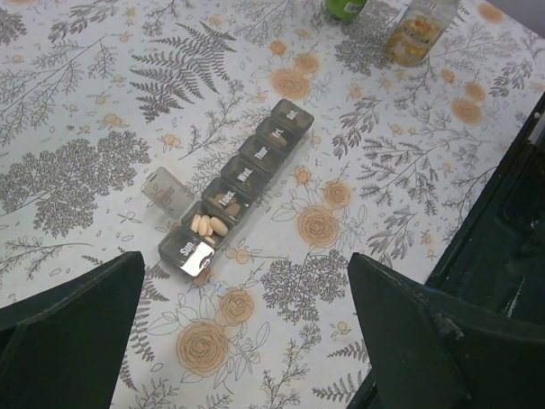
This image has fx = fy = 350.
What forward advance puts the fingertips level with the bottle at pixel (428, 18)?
34 cm.
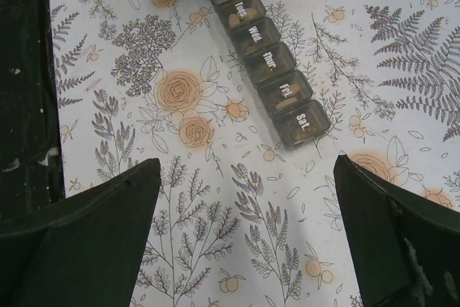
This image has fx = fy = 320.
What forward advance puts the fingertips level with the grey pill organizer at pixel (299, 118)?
8 cm.
